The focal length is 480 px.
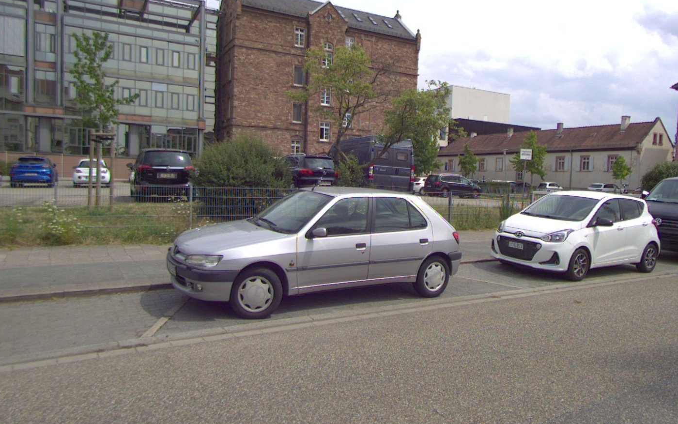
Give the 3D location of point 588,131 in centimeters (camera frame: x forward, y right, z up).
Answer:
(6006, 3197, 996)

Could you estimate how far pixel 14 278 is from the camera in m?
6.10

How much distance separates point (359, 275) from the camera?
6.17 m

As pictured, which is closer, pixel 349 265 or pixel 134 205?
pixel 349 265

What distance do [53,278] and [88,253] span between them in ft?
6.36

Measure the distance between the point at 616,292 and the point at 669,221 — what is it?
5.08 meters

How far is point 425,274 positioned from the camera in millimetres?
6607

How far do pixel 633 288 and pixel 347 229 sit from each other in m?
4.92

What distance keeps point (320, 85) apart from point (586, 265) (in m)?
7.69

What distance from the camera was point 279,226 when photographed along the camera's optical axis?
5680 millimetres

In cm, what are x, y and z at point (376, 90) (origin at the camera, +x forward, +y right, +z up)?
(1348, 106, 332)

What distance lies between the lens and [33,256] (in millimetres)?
7601

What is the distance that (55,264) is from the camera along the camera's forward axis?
23.0 feet

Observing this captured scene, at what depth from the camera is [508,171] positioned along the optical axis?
69.9 meters

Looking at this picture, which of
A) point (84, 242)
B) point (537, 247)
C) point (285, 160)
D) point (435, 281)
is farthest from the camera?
point (285, 160)

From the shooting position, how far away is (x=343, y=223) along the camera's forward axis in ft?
21.3

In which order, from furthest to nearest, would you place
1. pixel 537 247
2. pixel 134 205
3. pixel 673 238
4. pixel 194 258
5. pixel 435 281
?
pixel 134 205, pixel 673 238, pixel 537 247, pixel 435 281, pixel 194 258

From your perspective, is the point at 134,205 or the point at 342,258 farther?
the point at 134,205

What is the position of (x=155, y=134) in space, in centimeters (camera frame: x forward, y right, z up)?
(4946, -1892, 767)

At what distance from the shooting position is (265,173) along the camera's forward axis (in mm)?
12236

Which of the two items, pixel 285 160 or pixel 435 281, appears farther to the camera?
pixel 285 160

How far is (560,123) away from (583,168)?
31.0 ft

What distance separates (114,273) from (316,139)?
46.0m
